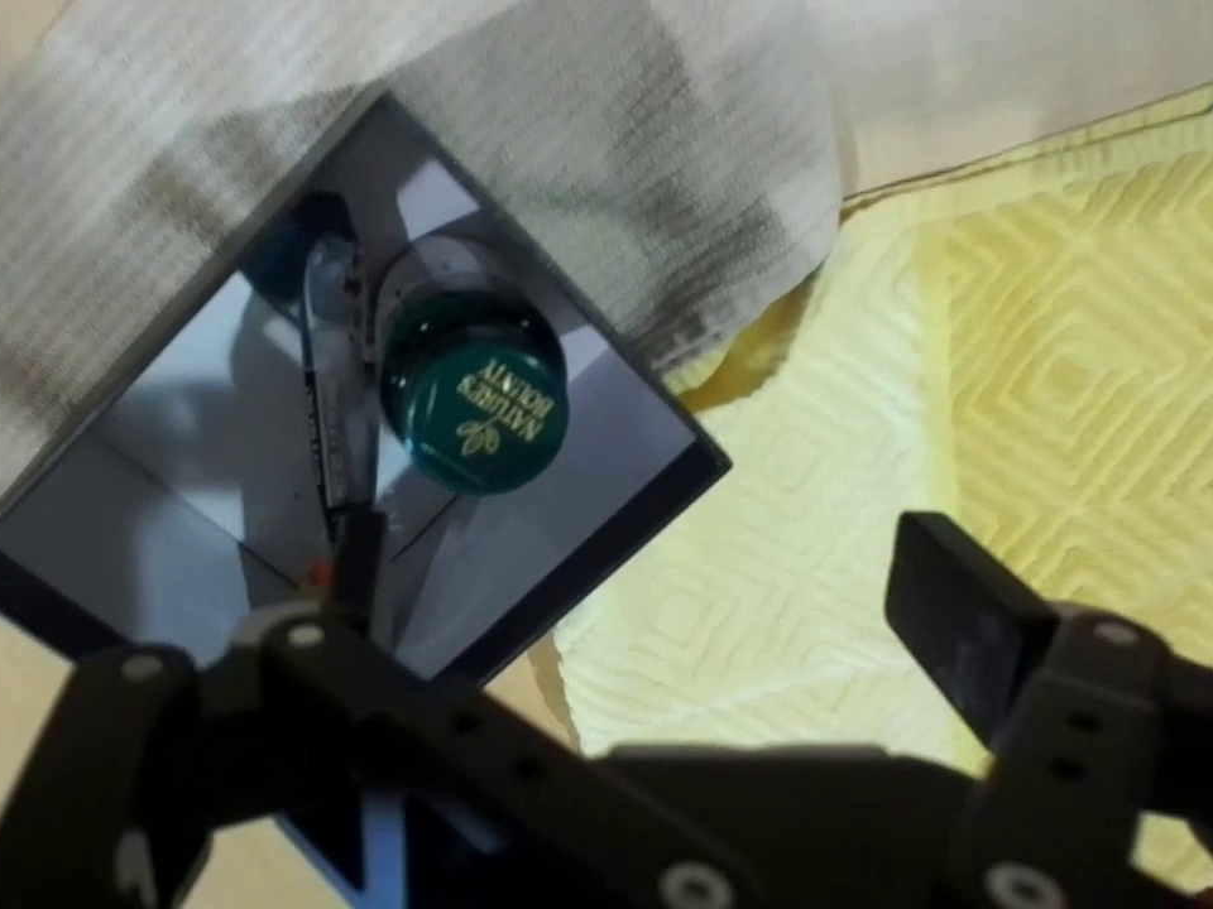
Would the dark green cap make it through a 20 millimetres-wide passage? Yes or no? no
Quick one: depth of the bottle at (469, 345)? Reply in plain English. The depth of the bottle at (469, 345) is 211 millimetres.
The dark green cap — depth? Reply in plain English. From where the picture was taken, the dark green cap is about 216 millimetres away.
